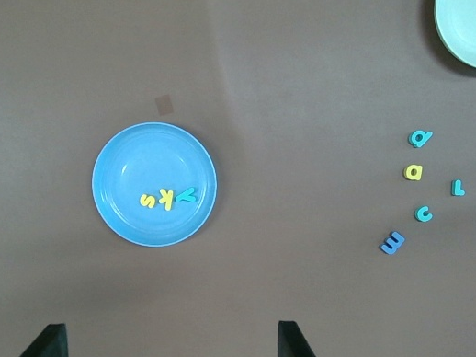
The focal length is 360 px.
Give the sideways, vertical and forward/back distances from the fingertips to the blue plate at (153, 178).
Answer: 6.1 centimetres left, then 5.0 centimetres up, then 42.8 centimetres forward
